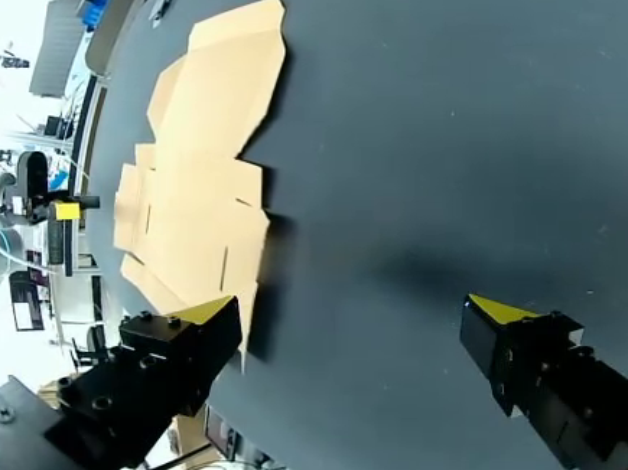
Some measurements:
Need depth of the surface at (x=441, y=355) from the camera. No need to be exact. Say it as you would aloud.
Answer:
seventeen centimetres
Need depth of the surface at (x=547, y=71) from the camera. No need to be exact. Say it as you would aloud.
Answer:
twelve centimetres
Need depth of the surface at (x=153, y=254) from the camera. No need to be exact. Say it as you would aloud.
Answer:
thirty-nine centimetres
